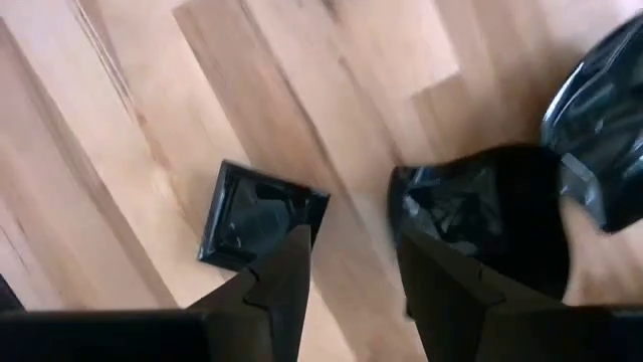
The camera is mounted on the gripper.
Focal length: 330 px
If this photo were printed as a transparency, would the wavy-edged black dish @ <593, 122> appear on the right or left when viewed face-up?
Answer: Right
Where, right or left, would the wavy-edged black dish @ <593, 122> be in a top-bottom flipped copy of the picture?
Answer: Right
